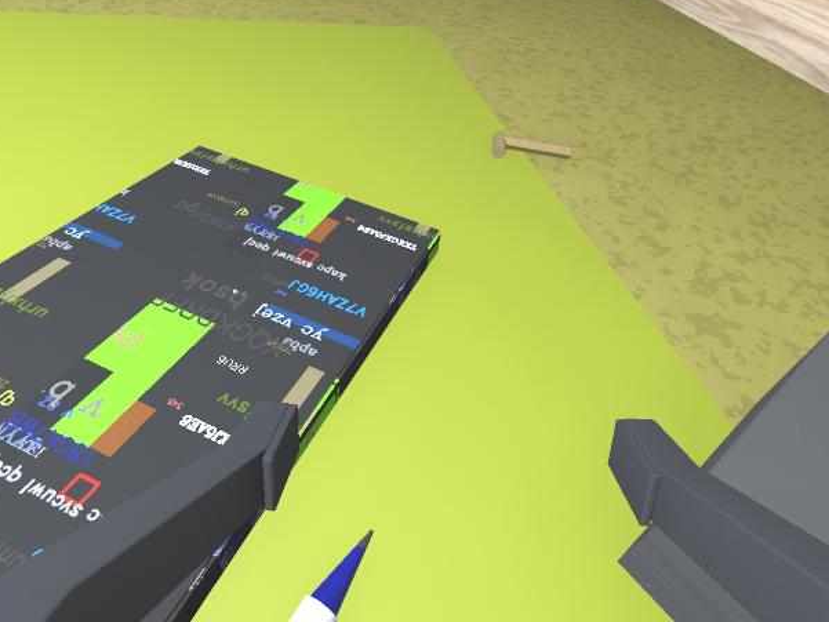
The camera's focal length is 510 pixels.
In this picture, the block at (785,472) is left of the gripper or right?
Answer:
right
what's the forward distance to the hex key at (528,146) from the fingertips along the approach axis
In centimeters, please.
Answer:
around 20.2 cm
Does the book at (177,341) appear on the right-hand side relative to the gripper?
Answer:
no
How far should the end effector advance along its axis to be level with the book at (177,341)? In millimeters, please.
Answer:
around 42 mm
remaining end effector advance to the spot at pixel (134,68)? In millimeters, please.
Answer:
around 239 mm
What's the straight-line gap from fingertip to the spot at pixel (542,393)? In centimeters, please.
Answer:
around 6.4 cm
